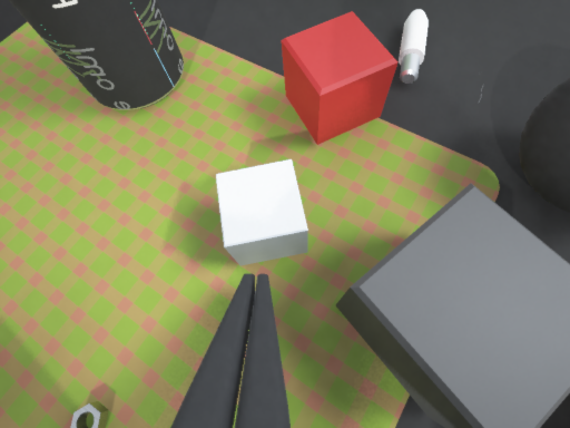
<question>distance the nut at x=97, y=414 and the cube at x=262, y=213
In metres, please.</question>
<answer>Straight line: 0.090 metres.</answer>
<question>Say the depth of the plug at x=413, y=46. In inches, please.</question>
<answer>About 6.1 inches.</answer>
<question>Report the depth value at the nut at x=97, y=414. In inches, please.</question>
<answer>4.2 inches, roughly.</answer>
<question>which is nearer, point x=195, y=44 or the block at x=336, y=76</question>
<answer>The block at x=336, y=76 is closer to the camera.</answer>
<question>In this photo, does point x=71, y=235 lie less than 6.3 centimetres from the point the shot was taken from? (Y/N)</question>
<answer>N.</answer>
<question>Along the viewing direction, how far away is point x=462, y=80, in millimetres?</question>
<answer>Point x=462, y=80 sits about 159 millimetres away.</answer>
